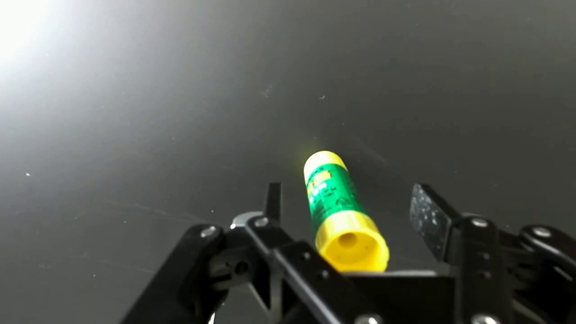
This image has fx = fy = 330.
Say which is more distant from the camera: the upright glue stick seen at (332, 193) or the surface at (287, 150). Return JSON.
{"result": "surface at (287, 150)"}

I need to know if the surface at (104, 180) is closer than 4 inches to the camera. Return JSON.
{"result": false}

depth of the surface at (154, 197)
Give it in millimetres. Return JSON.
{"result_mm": 254}

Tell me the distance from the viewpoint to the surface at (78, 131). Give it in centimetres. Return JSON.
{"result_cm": 23.6}

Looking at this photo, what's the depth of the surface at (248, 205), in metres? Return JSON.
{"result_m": 0.256}

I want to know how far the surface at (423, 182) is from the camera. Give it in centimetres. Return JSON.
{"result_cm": 25.0}

